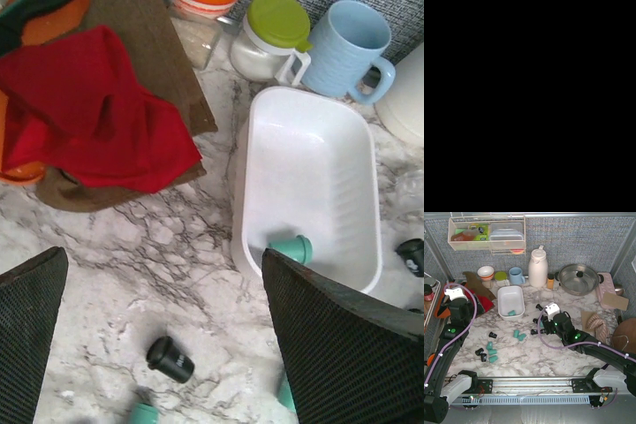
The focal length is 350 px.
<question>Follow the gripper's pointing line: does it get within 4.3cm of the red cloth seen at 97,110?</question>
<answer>no</answer>
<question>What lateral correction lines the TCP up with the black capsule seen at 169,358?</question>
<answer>right: 0.9cm</answer>
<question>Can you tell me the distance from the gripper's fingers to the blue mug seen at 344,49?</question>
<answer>roughly 43.4cm</answer>
